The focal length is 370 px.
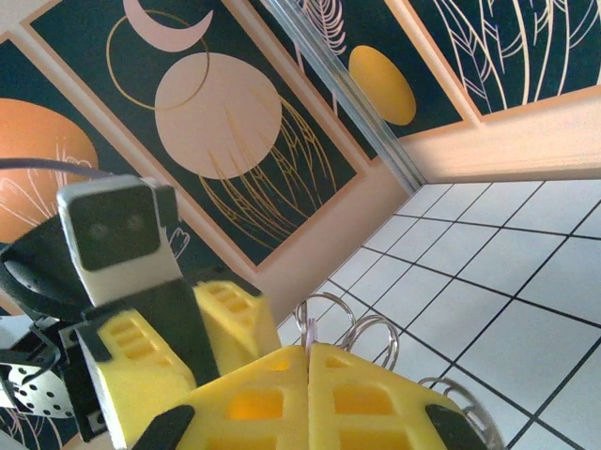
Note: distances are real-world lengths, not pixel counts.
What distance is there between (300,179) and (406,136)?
0.243m

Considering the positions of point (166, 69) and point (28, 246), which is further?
point (166, 69)

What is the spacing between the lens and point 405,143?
2.662 ft

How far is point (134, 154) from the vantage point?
718mm

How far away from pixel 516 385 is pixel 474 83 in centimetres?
41.4

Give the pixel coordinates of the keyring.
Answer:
[371, 330]

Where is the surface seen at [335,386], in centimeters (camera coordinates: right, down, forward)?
(0.7, 3.0, 6.9)

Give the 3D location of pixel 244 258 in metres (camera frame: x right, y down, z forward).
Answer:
(-0.118, 0.062, 0.789)

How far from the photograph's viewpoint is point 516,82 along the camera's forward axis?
1.578 ft

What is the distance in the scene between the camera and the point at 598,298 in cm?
33.8

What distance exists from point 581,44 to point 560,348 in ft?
1.036

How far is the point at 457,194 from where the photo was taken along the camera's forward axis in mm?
676

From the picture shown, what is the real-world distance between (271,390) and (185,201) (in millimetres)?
724

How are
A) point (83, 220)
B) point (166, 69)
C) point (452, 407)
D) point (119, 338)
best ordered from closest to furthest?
point (452, 407) < point (119, 338) < point (83, 220) < point (166, 69)

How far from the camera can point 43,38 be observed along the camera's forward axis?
65.9cm

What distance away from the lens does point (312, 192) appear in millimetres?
817

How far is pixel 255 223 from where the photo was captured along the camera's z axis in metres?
0.792

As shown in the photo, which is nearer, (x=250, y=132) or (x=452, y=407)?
(x=452, y=407)
